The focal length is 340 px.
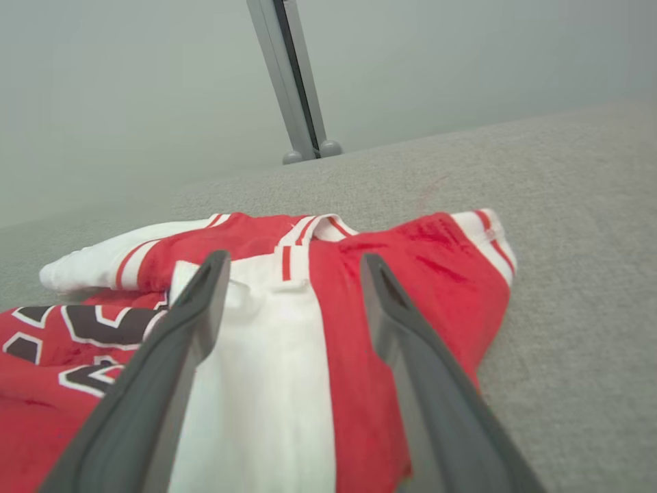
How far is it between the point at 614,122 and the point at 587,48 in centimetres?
34.3

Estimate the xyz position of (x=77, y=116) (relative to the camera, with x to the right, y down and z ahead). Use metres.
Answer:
(-0.473, -0.246, 0.586)

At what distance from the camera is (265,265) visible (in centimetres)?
15.5

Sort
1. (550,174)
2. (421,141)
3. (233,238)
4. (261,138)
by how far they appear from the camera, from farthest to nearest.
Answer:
(261,138) > (421,141) > (550,174) > (233,238)

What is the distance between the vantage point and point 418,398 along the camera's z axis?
0.223 ft

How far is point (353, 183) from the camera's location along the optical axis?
267mm

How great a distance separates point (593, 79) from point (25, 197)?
1.14 metres

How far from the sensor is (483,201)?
0.699 feet

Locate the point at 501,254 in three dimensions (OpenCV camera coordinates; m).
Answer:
(0.070, 0.003, 0.143)

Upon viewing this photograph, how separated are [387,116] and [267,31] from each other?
23.2cm

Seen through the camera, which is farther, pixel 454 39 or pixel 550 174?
pixel 454 39

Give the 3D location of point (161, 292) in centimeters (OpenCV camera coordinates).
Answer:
(-9.0, 2.5, 17.6)

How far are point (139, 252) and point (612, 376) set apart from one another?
0.710 feet

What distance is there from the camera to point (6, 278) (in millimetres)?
282

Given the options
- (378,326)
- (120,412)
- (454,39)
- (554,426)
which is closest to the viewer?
(120,412)

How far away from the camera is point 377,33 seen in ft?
1.64

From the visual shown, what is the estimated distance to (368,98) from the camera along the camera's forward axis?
0.56 m

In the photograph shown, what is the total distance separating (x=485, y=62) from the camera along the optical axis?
1.694ft

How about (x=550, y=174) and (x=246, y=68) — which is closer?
(x=550, y=174)

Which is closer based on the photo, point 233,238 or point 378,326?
point 378,326

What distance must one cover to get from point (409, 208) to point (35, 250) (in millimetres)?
368

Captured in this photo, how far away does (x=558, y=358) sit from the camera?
13.4cm

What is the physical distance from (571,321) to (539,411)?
0.143 feet
